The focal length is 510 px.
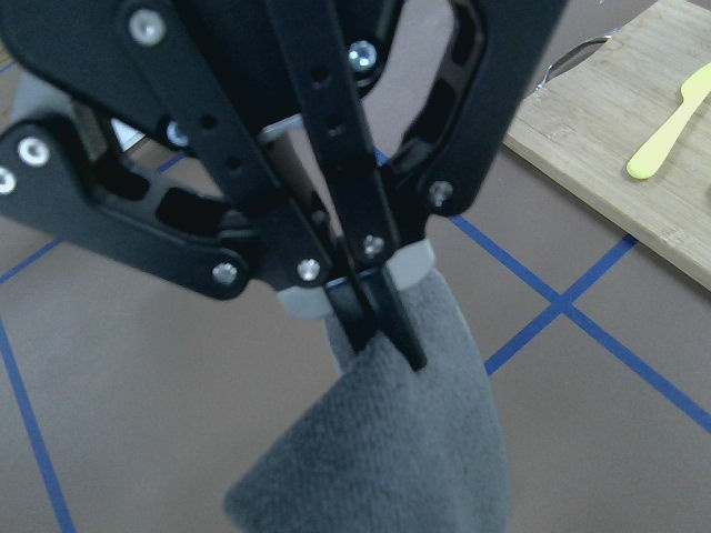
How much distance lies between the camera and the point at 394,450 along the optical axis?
0.139 metres

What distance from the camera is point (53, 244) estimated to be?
550 millimetres

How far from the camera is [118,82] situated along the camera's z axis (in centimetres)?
9.2

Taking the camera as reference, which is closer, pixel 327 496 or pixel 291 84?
pixel 291 84

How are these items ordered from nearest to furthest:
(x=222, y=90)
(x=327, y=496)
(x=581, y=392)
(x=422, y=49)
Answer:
(x=222, y=90), (x=327, y=496), (x=581, y=392), (x=422, y=49)

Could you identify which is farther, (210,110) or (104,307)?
(104,307)

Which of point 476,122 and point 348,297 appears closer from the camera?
point 476,122

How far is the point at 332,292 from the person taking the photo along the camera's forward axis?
131mm

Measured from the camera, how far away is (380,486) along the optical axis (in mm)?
135

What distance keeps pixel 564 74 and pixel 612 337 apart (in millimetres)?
261

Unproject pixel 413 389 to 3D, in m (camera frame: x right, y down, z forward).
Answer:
(0.016, 0.036, 0.148)

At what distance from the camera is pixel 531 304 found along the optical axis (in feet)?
1.302

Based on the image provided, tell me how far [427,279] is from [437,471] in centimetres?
6.2

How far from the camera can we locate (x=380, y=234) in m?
0.120

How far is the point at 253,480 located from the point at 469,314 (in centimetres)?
30.0

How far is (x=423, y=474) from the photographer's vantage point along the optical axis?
0.472ft

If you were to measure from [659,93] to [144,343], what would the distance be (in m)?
0.508

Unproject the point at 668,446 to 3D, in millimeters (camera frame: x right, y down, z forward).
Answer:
(199, 117, 328)

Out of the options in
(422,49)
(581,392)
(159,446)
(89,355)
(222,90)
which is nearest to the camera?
(222,90)

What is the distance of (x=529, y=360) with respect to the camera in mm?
376

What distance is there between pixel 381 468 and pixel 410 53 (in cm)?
53.4

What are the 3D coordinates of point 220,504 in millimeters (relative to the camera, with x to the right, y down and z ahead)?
(-99, 174, 372)
